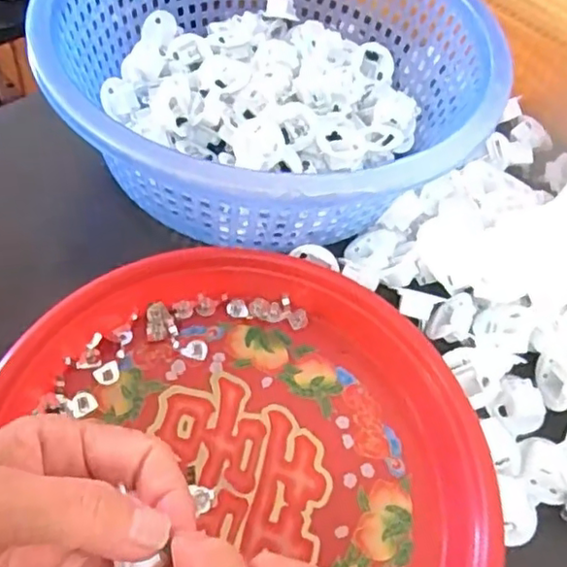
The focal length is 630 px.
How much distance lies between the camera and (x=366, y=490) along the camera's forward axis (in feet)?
1.062

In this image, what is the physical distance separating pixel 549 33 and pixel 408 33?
108mm

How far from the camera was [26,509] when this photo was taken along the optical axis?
19.3 centimetres

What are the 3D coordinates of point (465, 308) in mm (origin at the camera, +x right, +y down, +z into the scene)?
(105, 13, 378)

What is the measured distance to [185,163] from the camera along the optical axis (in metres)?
0.294

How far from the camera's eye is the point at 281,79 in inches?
16.77

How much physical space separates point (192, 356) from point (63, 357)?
68 mm

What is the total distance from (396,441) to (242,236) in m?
0.138

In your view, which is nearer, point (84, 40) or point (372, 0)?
point (84, 40)

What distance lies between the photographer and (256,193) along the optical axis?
0.291m

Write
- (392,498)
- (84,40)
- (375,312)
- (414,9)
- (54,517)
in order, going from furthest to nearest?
(414,9), (84,40), (375,312), (392,498), (54,517)

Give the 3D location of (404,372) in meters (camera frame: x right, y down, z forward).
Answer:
(0.064, 0.046, 0.349)

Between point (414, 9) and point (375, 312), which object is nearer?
point (375, 312)

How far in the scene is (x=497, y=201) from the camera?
1.365ft

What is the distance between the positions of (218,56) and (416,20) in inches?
5.73

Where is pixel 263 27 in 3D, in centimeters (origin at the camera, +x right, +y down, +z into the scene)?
(-1.6, -19.7, 46.6)

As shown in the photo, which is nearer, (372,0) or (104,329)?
(104,329)

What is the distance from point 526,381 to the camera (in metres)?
0.361

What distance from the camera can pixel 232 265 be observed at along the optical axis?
36.4cm

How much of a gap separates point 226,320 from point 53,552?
15.3 cm

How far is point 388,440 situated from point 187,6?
349 mm

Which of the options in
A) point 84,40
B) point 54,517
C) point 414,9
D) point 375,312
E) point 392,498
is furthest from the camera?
point 414,9

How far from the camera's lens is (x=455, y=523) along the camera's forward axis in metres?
0.317
